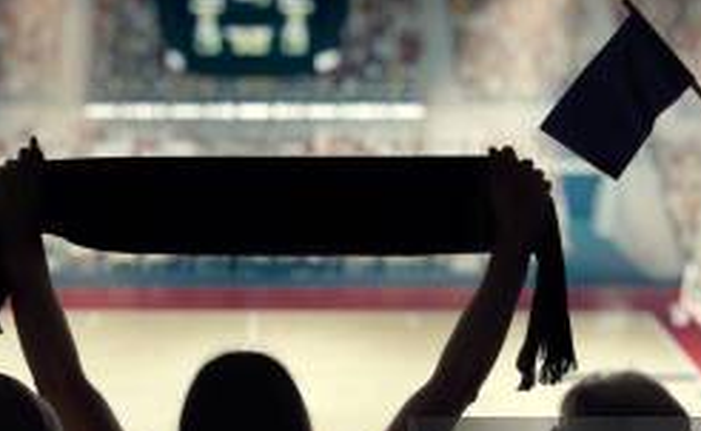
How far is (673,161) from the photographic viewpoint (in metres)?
21.1

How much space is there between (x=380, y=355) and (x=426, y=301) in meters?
2.58

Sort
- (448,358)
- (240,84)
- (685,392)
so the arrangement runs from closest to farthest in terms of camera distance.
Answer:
(448,358) → (685,392) → (240,84)

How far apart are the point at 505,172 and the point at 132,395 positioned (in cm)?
1163

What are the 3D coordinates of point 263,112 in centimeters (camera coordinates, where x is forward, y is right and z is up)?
(2215, -172, 198)

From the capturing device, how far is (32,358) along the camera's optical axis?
2.12 metres

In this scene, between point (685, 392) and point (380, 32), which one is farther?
point (380, 32)

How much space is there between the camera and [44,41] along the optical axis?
2324cm

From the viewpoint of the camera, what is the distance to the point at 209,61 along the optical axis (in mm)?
16338

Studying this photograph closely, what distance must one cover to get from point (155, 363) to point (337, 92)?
9.62m

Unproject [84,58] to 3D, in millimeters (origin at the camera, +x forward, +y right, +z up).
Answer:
(23185, -5515, 3225)

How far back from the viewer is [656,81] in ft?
11.4

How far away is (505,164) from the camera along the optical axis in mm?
2409

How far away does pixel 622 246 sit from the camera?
2097 cm

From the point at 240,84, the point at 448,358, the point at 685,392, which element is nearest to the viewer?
the point at 448,358

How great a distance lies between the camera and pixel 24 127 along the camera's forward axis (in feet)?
72.2

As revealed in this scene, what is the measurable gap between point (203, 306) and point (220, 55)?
12.2 ft

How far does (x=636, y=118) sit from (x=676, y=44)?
72.6 ft

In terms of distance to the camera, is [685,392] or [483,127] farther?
[483,127]

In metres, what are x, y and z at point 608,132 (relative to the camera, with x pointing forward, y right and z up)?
(3.42, 0.75, 0.24)

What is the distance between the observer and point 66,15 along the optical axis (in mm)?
23786

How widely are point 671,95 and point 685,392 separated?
11494mm
